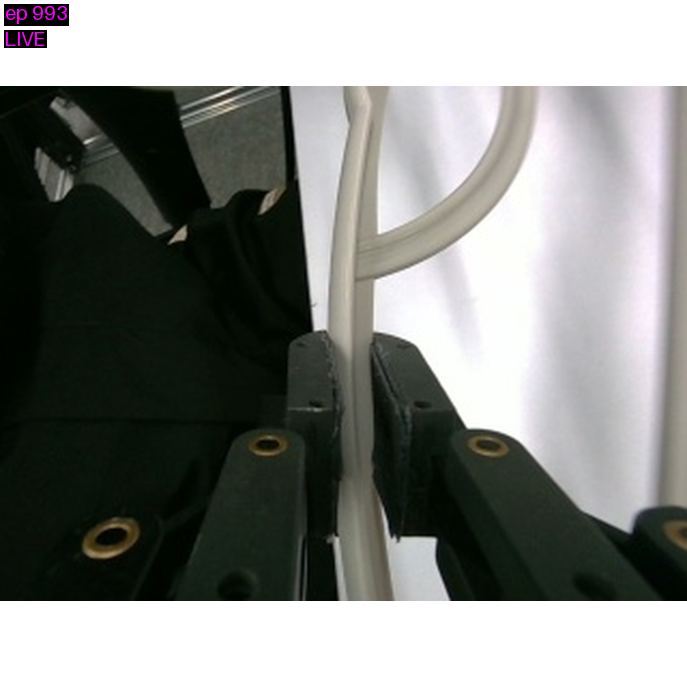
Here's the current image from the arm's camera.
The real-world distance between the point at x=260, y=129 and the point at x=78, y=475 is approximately one hundred twenty-five centimetres.
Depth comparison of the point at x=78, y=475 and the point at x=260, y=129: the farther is the point at x=260, y=129.
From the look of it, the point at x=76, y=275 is thirty centimetres from the camera.
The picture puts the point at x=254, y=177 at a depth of one hundred twenty-two centimetres.
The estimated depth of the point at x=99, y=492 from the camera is twenty-three centimetres.
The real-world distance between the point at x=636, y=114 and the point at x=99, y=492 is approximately thirty-two centimetres.
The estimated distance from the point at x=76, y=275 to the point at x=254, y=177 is one hundred one centimetres.
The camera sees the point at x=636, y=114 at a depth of twenty-two centimetres.
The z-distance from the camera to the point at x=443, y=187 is twenty-three centimetres.
